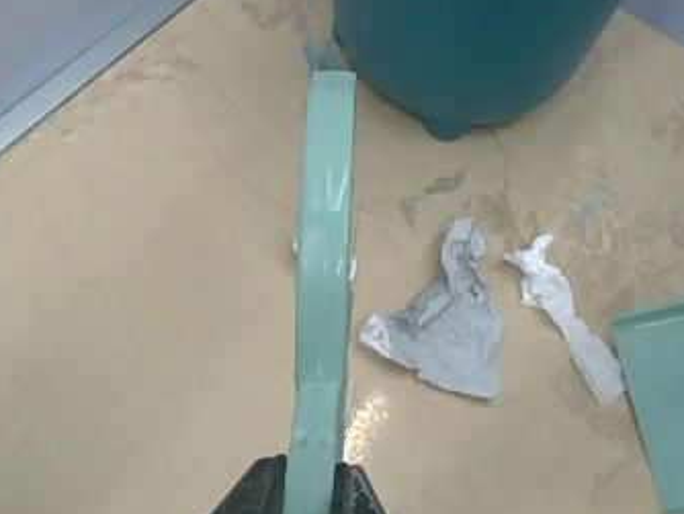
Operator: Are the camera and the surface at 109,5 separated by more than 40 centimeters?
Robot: yes
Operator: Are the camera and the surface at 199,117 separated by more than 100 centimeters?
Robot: no
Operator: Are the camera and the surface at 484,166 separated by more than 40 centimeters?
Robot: yes
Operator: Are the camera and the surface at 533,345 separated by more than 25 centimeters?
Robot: yes
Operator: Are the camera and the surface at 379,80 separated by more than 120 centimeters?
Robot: no
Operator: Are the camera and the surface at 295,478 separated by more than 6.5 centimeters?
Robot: yes
